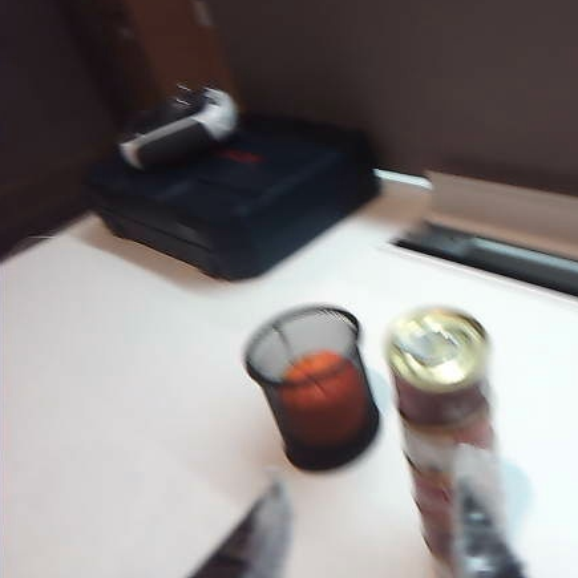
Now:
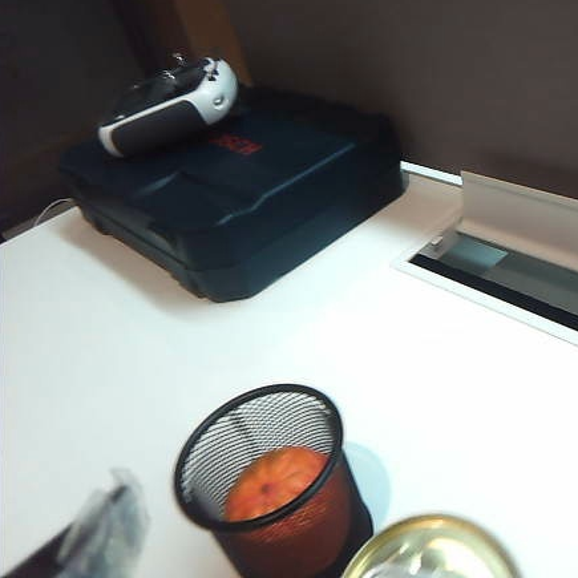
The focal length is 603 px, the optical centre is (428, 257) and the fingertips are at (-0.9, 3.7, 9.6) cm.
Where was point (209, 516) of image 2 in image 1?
[270, 380]
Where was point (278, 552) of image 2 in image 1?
[316, 413]
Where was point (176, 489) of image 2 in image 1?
[247, 366]
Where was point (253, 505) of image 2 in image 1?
[299, 375]
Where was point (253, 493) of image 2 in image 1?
[298, 370]
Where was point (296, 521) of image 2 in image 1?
[330, 389]
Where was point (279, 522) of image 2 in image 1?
[318, 387]
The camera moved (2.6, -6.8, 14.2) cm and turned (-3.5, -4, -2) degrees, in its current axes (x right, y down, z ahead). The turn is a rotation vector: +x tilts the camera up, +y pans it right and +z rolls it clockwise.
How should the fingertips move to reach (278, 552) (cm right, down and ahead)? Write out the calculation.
Same point in image 1: (316, 413)
Lens distortion: small
Without the rotation = (316, 413) rotated by (3.5, 4, 2) degrees = (356, 370)
Disparity in y = 370 - 552 = -182 px
Pixels from centre = 370 - 257 = 113 px
Depth = (focal length * move down - pixels from centre * move ahead) / disparity = (603 * (-6.8) - 113 * 14.2) / (-182) = (-4100.4 - 1604.6) / (-182) = -5705 / (-182) = 31.3 cm
Right of the camera = (x - centre x) * depth / focal length = (278 - 428) * 31.3 / 603 = -7.8 cm
Down from the camera = (y - centre y) * depth / focal length = (552 - 257) * 31.3 / 603 = 15.3 cm
From the fingertips = (right, down, depth) - fingertips = (-7.8, 15.3, 31.3) - (-0.9, 3.7, 9.6) = (-6.9, 11.6, 21.7) cm
Between the fingers? no
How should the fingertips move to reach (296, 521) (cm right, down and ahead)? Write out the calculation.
Same point in image 1: (330, 389)
Lens distortion: small
Without the rotation = (330, 389) rotated by (3.5, 4, 2) degrees = (370, 347)
Disparity in y = 347 - 521 = -174 px
Pixels from centre = 347 - 257 = 90 px
Depth = (focal length * move down - pixels from centre * move ahead) / disparity = (603 * (-6.8) - 90 * 14.2) / (-174) = (-4100.4 - 1278) / (-174) = -5378.4 / (-174) = 30.9 cm
Right of the camera = (x - centre x) * depth / focal length = (296 - 428) * 30.9 / 603 = -6.8 cm
Down from the camera = (y - centre y) * depth / focal length = (521 - 257) * 30.9 / 603 = 13.5 cm
From the fingertips = (right, down, depth) - fingertips = (-6.8, 13.5, 30.9) - (-0.9, 3.7, 9.6) = (-5.9, 9.8, 21.3) cm
Between the fingers? no
